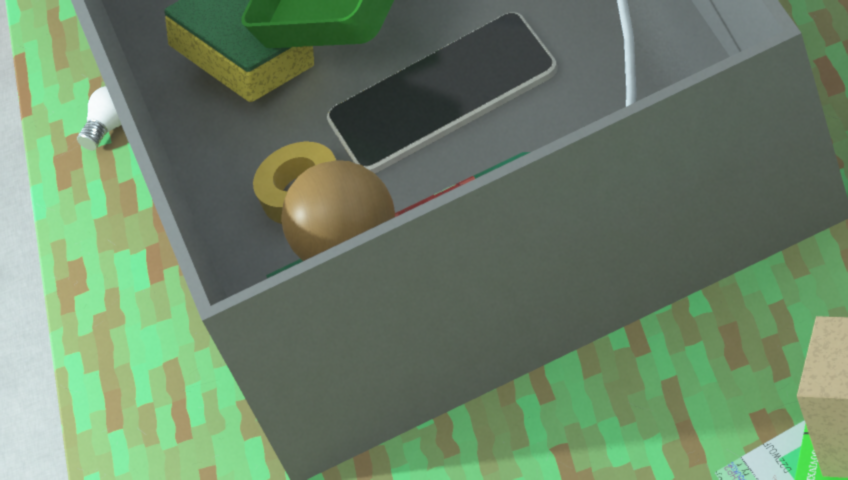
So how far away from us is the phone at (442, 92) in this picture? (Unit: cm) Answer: 199 cm
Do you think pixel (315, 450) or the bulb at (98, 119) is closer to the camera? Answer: pixel (315, 450)
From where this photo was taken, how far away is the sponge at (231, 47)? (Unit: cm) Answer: 203 cm
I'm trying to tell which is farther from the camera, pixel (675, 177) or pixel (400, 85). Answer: pixel (400, 85)
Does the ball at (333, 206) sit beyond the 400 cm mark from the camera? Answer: no
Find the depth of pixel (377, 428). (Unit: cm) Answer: 180 cm
